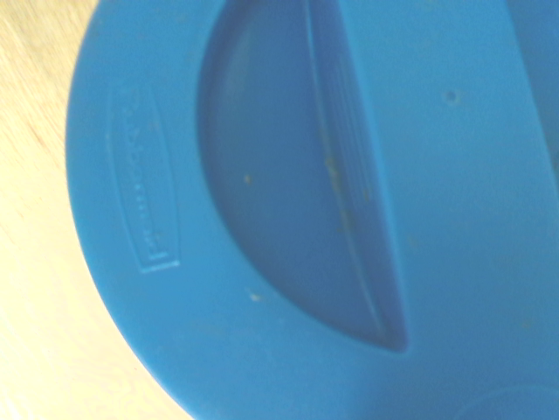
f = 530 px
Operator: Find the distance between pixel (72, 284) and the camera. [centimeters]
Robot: roughly 37.8 cm
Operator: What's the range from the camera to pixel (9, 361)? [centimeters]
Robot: roughly 41.8 cm
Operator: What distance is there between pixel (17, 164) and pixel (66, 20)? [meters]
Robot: roughly 0.093 m
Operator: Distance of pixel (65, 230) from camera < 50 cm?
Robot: yes
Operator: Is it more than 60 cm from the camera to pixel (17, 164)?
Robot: no
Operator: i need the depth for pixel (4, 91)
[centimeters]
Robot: roughly 28.4 cm
